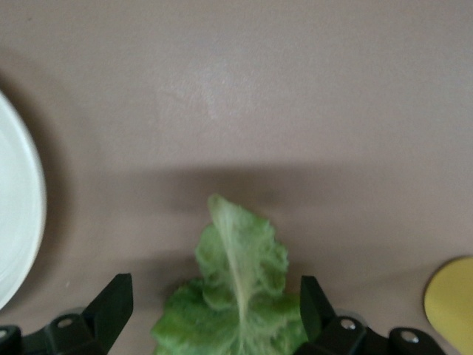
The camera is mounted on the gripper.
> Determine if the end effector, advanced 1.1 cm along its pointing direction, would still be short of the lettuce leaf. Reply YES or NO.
YES.
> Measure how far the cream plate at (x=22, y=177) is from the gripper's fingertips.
Estimated at 14.1 cm.
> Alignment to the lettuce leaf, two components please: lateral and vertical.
Correction is 0.9 cm right and 3.2 cm down.
